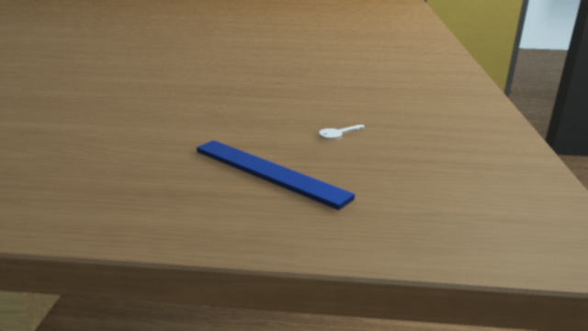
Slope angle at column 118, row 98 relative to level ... 0°
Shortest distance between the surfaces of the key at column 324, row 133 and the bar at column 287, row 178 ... 7.4 centimetres
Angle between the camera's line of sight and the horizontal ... 26°
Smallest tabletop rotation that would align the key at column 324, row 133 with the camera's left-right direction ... 32°
